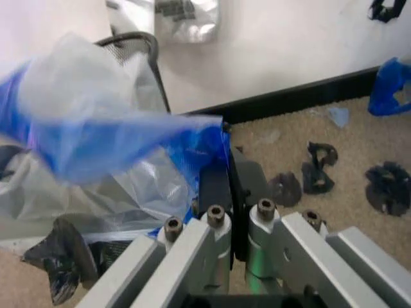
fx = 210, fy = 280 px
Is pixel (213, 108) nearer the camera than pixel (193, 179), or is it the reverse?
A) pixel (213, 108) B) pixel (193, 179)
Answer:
B) pixel (193, 179)
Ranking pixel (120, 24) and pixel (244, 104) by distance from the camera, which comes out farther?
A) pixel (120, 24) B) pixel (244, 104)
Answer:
B) pixel (244, 104)
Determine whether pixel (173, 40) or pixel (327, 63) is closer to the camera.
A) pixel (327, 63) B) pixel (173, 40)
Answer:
B) pixel (173, 40)
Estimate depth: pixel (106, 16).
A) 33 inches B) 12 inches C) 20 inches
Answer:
C) 20 inches
